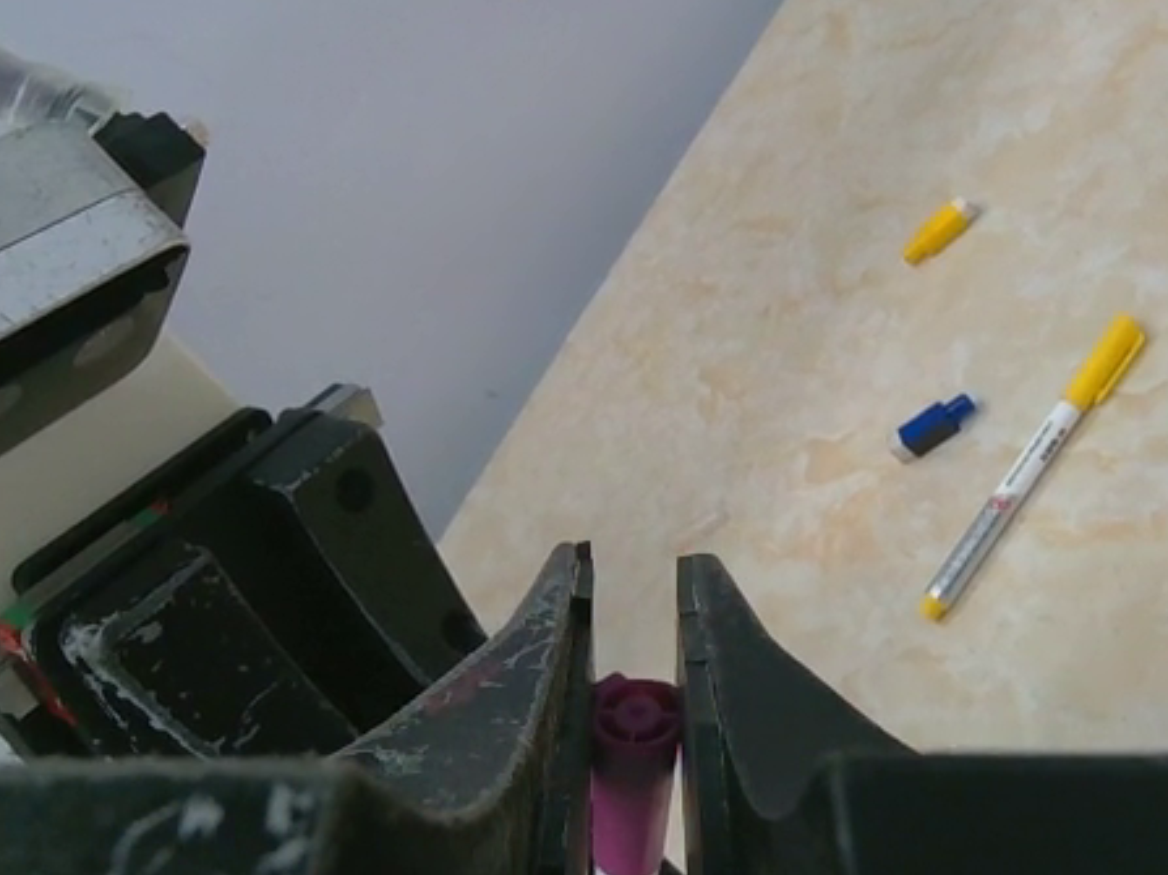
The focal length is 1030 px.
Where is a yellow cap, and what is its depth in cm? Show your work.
Location: (1101, 374)
Edge pixels: (1076, 407), (1136, 324)
Apparent size = sqrt((1136 - 1076)^2 + (407 - 324)^2) = 102 px
Physical size ≈ 3.9 cm
Distance = focal length * physical size / apparent size = 1030 * 3.9 / 102 = 39.4 cm
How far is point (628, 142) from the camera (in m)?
0.823
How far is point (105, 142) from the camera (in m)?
0.145
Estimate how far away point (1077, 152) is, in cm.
47.8
